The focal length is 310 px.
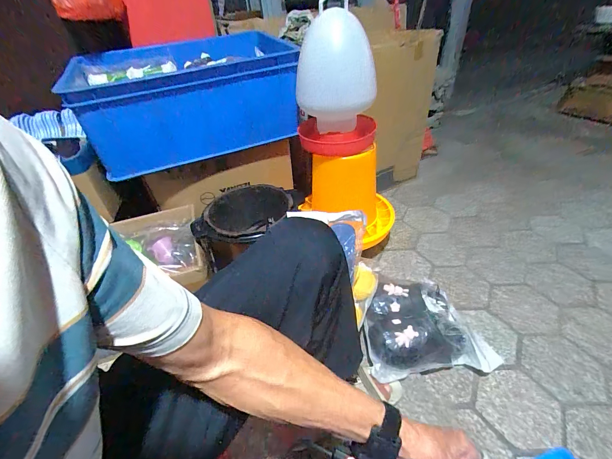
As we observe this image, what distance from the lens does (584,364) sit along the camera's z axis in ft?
2.453

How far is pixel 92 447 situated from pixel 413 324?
652mm

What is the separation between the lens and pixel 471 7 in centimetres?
163.5

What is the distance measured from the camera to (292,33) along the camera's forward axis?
96.3 centimetres

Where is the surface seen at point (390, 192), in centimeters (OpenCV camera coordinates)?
(38.6, -17.0, 140.6)

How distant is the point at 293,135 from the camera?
3.097 ft

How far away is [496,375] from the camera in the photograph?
74.9 cm

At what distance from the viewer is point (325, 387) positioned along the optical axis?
33.2 cm

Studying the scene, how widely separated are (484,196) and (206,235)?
3.822 ft

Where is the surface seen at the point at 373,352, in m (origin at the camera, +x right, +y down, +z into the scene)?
(0.155, 0.283, 0.709)

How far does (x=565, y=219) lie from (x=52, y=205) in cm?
154.7

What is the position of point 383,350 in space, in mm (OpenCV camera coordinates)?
(175, 275, 700)

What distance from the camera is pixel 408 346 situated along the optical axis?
2.276ft

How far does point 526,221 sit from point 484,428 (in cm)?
84.6

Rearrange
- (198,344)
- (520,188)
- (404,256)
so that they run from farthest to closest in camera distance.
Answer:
1. (520,188)
2. (404,256)
3. (198,344)

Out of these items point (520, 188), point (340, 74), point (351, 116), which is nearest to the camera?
point (351, 116)

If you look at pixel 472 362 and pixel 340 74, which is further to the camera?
pixel 340 74

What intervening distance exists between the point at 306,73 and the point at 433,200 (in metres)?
0.745

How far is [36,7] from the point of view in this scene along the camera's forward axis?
0.771m

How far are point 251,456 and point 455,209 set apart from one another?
1118 mm

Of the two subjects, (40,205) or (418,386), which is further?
(418,386)

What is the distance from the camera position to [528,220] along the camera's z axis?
1.200 metres

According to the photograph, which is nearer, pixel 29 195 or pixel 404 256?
pixel 29 195
